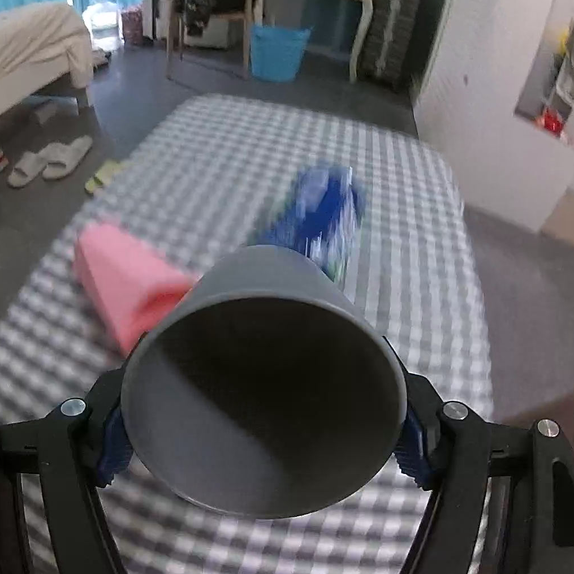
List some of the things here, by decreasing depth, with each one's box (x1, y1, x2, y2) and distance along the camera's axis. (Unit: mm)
blue bucket: [252, 25, 312, 82], 1754 mm
gray slipper: [42, 136, 93, 181], 1144 mm
green slipper: [84, 159, 123, 196], 1115 mm
gray slipper: [7, 147, 48, 188], 1110 mm
blue snack bag: [253, 166, 363, 286], 245 mm
pink cup: [74, 223, 196, 355], 195 mm

